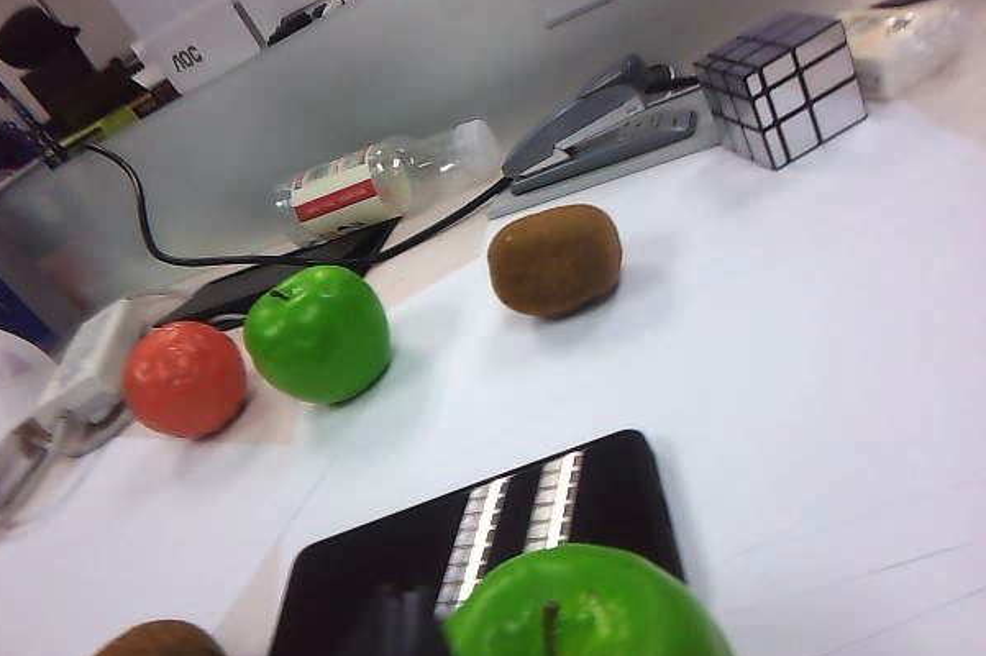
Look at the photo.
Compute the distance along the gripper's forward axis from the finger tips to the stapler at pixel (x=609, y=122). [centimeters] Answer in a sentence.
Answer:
For the fingertips to be even with the stapler at pixel (x=609, y=122), the arm must advance 42.6 cm.
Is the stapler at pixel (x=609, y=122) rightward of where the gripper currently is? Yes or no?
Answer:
yes
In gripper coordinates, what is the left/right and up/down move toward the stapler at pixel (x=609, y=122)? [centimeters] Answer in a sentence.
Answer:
In the gripper's frame, pointing the fingers straight at the stapler at pixel (x=609, y=122) calls for a shift of 9.2 cm right and 7.2 cm down.
